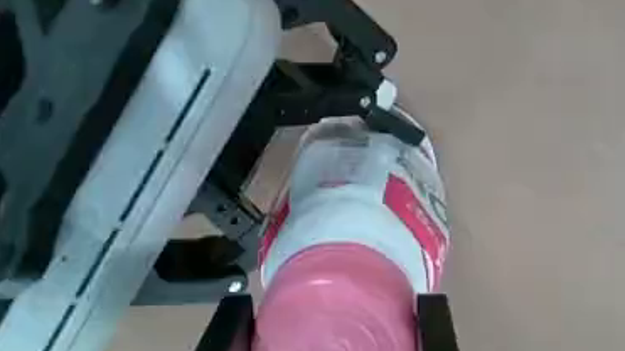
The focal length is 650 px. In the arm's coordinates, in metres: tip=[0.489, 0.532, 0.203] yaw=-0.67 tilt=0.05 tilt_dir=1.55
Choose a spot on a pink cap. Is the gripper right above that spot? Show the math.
Pink cap: at (332, 334)
Where the gripper would land: (338, 321)
Offset right in the image ≈ 0.000 m
Offset up in the image ≈ 0.003 m
Image right, in the arm's axes = (cos(yaw), sin(yaw)) = (cos(-0.67), sin(-0.67)) = (0.784, -0.621)
Image up, in the arm's axes = (-sin(yaw), cos(yaw)) = (0.621, 0.784)
Move = offset right × image right + offset up × image up = 0.000 × (0.784, -0.621) + 0.003 × (0.621, 0.784) = (0.002, 0.002) m
New position = tip + move = (0.489, 0.532) + (0.002, 0.002) = (0.491, 0.534) m
Length of the move = √(0.002² + 0.002²) = 0.003 m
Lined up (within 0.02 m)? 0.003 < 0.02, so yes
